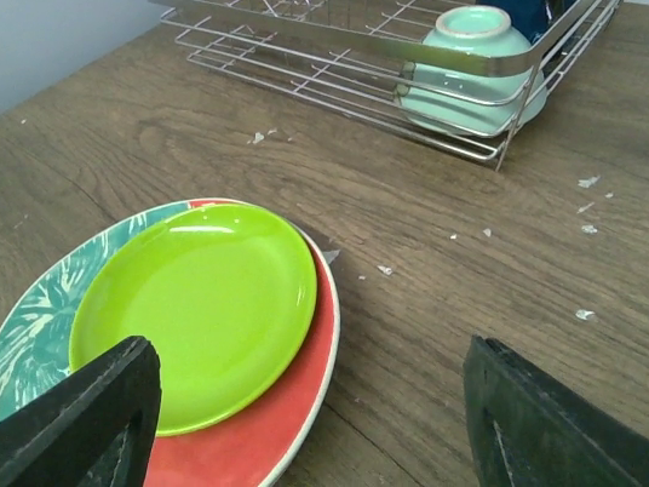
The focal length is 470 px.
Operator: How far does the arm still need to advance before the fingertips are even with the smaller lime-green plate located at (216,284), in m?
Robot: ~0.177 m
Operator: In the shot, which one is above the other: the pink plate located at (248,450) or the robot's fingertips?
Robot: the robot's fingertips
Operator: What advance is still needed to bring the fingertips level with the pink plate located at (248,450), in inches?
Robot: ~3.1 in
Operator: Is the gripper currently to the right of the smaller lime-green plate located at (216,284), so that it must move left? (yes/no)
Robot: yes
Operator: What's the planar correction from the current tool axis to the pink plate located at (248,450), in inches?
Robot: 1.1 in to the left and 5.1 in down
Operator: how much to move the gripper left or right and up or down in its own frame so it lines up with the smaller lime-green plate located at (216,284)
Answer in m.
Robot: 0.060 m to the left and 0.107 m down
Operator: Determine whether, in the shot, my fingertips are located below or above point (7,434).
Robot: above
